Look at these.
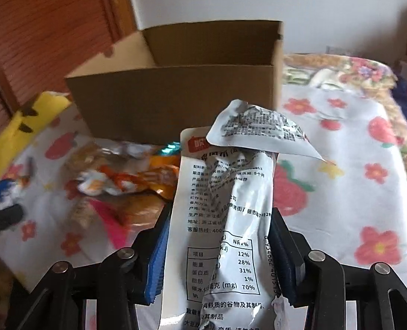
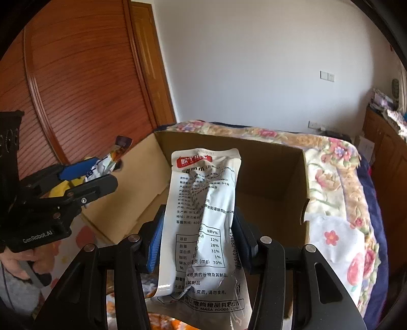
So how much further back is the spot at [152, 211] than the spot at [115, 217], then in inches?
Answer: 2.3 inches.
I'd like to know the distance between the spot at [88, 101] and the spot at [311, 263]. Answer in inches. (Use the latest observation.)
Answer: 36.5 inches.
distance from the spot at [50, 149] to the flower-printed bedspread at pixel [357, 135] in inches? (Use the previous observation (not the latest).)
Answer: 20.6 inches.
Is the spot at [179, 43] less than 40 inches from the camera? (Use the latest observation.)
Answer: No.
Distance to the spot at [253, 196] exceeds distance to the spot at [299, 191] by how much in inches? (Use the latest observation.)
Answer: 5.2 inches.
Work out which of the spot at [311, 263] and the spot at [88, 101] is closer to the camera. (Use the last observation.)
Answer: The spot at [311, 263].
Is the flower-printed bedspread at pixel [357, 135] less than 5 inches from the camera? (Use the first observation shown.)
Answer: No.
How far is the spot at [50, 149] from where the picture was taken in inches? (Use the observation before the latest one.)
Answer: 14.6 inches.
